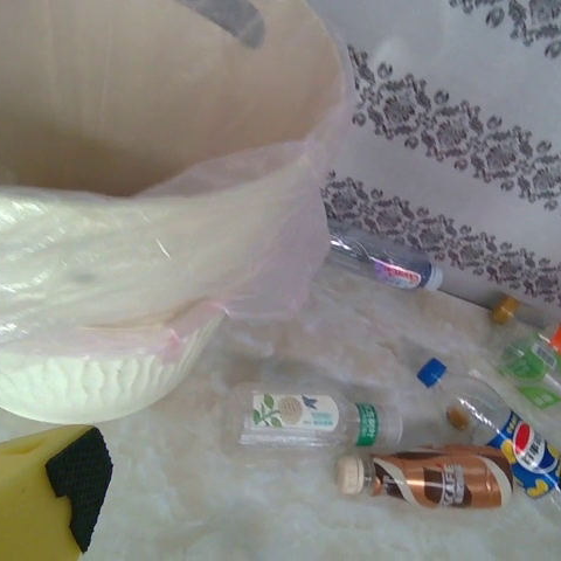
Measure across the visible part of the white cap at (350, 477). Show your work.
True span ≈ 3.2 cm
Edge pixels: (350, 456), (350, 493)
Span in the image = 493 − 456 = 37 px
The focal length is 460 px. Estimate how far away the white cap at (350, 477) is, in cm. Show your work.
Depth = focal length × true span ÷ span in the image = 460 × 3.2 ÷ 37 = 39.8 cm
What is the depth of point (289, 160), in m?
0.19
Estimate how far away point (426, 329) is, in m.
0.58
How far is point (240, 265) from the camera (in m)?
0.21
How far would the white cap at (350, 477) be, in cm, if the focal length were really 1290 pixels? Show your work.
Depth = focal length × true span ÷ span in the image = 1290 × 3.2 ÷ 37 = 111.6 cm
